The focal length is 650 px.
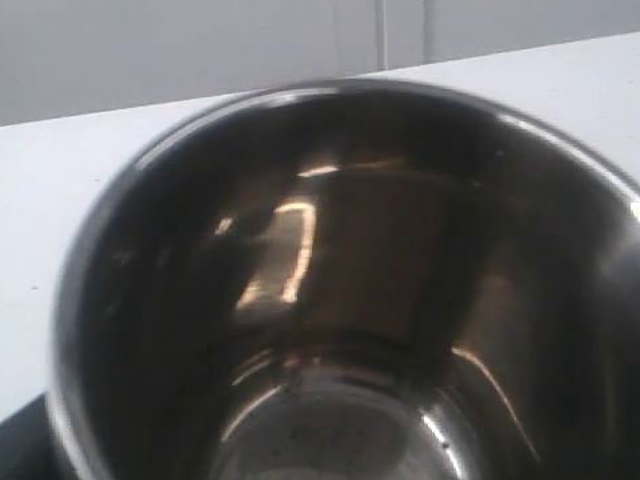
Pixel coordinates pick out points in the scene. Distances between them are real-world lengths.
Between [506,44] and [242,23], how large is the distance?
1.197 feet

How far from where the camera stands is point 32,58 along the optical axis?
0.772 metres

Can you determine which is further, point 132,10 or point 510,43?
point 510,43

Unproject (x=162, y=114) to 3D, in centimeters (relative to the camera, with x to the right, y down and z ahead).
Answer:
(-9.9, -7.9, 41.2)

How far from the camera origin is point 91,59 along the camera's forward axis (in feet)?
2.588

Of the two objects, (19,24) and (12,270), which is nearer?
(12,270)

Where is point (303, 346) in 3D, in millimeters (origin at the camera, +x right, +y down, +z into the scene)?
(-3, 22, 139)

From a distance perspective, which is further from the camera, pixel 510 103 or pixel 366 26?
pixel 366 26

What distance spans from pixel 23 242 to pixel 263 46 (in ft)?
1.833

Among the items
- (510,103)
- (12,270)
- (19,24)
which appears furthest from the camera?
(19,24)

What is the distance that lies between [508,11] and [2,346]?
77.1cm

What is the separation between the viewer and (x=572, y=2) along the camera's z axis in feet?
2.784

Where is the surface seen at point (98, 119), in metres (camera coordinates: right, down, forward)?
(-0.139, -0.076, 0.415)

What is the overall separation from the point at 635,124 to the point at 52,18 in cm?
63.7

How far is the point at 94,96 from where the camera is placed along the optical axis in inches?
32.55

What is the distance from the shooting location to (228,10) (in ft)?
2.576

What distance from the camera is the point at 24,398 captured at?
10.51 inches

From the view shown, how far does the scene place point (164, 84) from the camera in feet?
2.743

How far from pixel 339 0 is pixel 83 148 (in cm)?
51.4

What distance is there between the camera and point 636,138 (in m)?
0.355

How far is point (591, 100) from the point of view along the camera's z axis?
0.384 m

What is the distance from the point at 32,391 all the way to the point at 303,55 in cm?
66.7

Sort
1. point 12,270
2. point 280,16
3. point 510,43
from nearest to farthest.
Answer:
1. point 12,270
2. point 280,16
3. point 510,43
